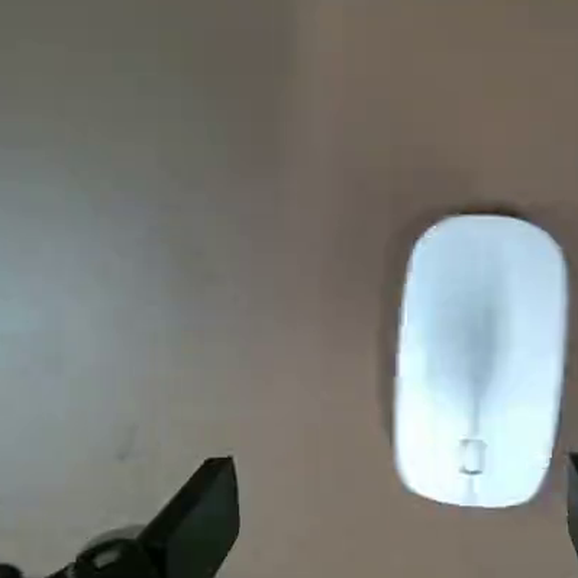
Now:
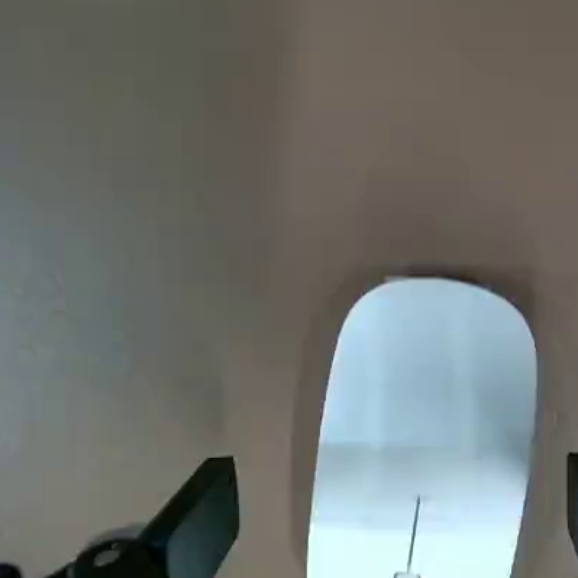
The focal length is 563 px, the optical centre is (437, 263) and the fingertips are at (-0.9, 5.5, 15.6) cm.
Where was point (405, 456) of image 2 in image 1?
[461, 386]
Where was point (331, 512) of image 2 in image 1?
[409, 429]
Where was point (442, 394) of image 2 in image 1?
[490, 327]
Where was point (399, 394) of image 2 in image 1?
[455, 329]
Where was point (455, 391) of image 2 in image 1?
[500, 323]
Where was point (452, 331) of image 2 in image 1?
[497, 265]
